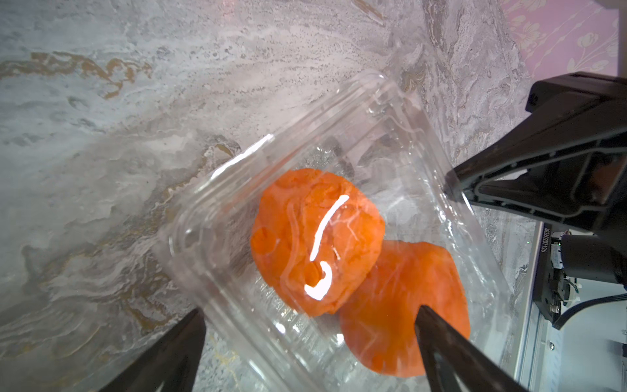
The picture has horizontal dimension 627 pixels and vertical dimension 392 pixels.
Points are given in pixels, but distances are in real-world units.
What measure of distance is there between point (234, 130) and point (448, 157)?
23.6cm

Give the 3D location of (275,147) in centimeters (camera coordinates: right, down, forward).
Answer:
(-2.4, -2.9, 15.0)

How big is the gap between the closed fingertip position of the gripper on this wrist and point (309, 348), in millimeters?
71

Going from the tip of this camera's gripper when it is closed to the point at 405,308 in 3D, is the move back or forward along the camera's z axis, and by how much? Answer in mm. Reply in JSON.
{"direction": "forward", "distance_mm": 20}

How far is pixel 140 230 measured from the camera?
0.362 feet

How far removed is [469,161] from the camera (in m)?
0.143

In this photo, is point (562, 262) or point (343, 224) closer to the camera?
point (343, 224)

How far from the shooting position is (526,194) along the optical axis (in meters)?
0.140

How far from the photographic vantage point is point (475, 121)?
0.296m

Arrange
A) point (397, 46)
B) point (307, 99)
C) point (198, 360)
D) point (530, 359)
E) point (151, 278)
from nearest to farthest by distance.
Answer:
1. point (198, 360)
2. point (151, 278)
3. point (307, 99)
4. point (397, 46)
5. point (530, 359)

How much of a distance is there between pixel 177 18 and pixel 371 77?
6.08 inches

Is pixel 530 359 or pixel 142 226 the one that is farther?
pixel 530 359

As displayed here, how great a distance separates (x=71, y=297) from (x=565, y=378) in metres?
0.604

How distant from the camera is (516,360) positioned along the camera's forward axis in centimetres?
28.2

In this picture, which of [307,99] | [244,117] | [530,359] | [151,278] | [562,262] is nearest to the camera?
[151,278]

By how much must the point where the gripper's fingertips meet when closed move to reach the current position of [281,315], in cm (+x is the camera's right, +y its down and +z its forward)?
(-1.9, 2.3, 4.5)

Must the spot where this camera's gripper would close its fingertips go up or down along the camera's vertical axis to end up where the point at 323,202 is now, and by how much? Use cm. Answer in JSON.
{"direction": "up", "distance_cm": 4.6}

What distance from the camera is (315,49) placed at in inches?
6.94

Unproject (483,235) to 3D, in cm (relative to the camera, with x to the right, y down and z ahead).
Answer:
(21.5, 5.0, 27.4)

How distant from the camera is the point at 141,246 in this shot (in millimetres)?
110

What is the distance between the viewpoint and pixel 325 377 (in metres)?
0.151

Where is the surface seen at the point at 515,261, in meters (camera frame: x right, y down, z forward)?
(0.290, 0.091, 0.312)

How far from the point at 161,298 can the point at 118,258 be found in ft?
0.089

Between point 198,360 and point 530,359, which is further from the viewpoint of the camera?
point 530,359

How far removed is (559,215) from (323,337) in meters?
0.166

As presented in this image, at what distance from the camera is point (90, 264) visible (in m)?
0.100

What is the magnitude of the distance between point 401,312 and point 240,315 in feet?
0.297
